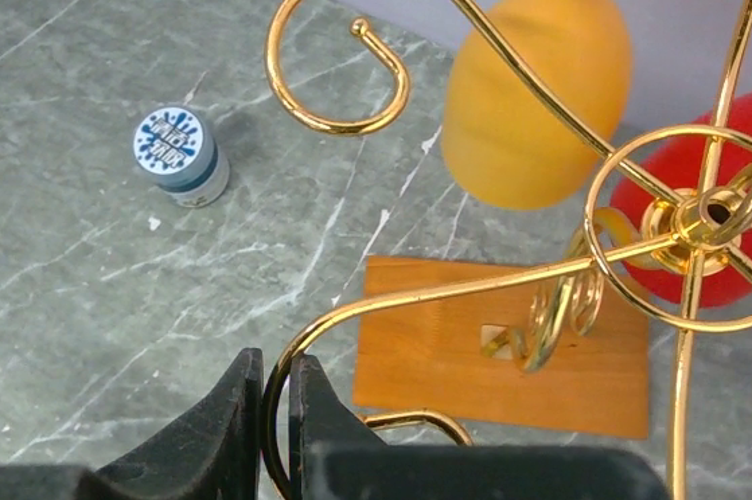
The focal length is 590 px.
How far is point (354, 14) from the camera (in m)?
0.543
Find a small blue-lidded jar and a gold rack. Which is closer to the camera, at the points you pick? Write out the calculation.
Small blue-lidded jar: pixel (180, 159), depth ≈ 46.0 cm
Gold rack: pixel (680, 229), depth ≈ 15.5 cm
Depths: 15.5 < 46.0
Answer: gold rack
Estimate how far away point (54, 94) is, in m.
0.575
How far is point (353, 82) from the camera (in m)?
0.528
